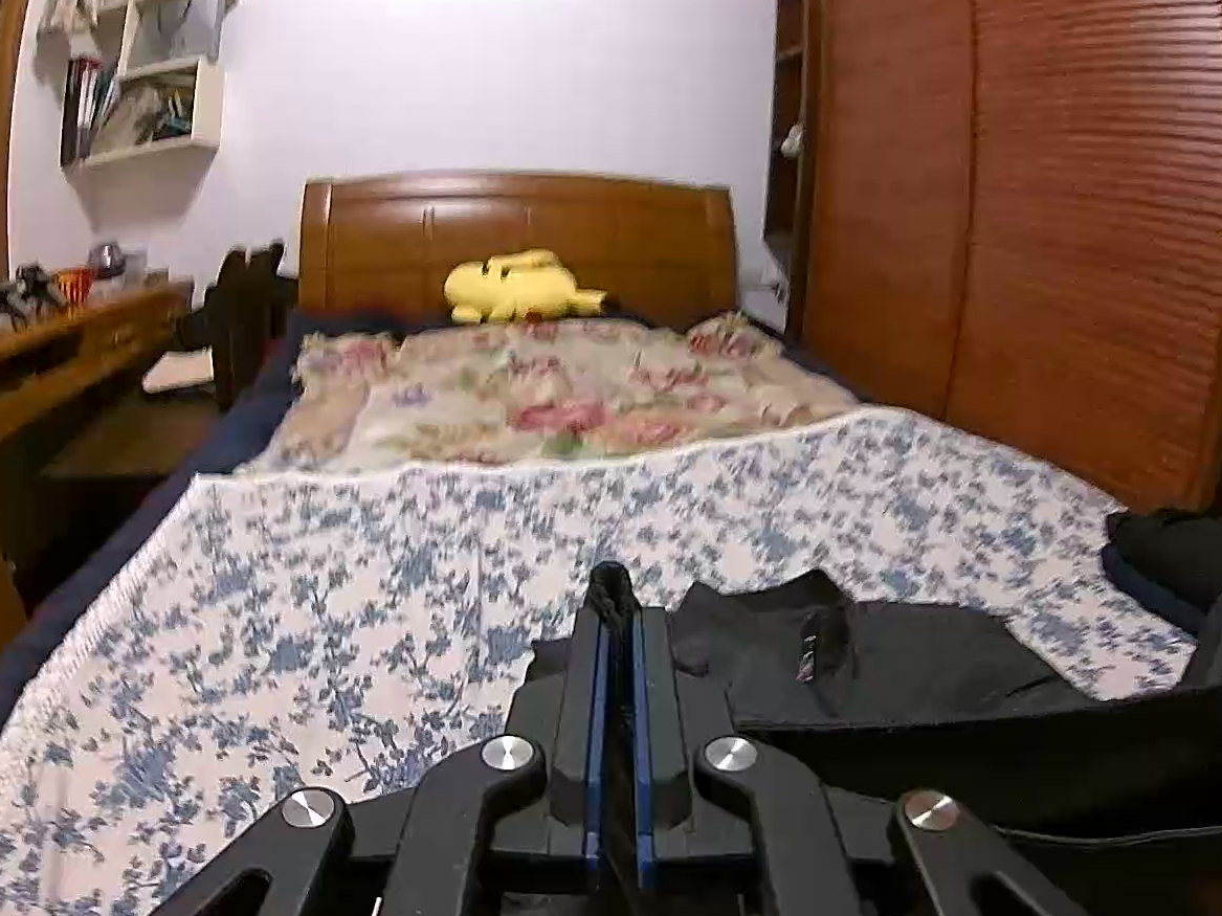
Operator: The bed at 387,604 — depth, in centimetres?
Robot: 59.3 centimetres.
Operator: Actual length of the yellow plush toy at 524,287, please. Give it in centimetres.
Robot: 39.0 centimetres.
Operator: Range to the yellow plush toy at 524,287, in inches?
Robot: 69.1 inches.
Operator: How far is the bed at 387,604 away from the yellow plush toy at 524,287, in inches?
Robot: 52.4 inches.
